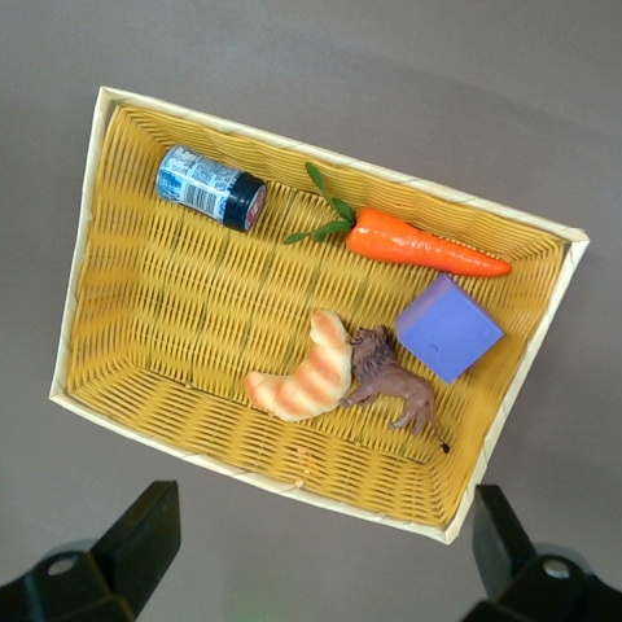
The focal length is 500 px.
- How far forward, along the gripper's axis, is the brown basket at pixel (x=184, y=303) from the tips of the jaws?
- Around 12.7 inches to go.
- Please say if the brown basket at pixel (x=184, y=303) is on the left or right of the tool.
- From what I can see, left.
